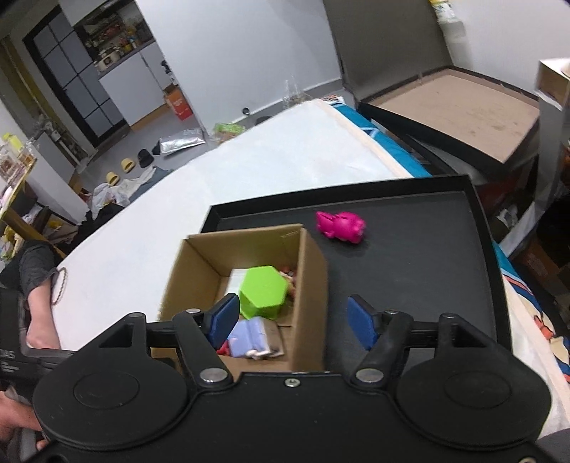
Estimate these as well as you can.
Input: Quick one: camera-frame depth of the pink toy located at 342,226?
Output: 32.4 cm
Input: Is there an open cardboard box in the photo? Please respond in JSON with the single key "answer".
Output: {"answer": "yes"}
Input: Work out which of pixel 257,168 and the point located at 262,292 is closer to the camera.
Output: the point located at 262,292
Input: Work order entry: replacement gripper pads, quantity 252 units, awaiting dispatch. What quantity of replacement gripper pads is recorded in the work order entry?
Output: The recorded quantity is 252 units.
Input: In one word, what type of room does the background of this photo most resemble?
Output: Kitchen
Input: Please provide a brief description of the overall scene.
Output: A black gripper with blue-tipped fingers extends over a white table that holds an open brown container of colourful objects and a dark tray with a bright pink item on it. Behind the table, various items, including footwear, lie on the floor near white cabinets and a dark-framed paned panel.
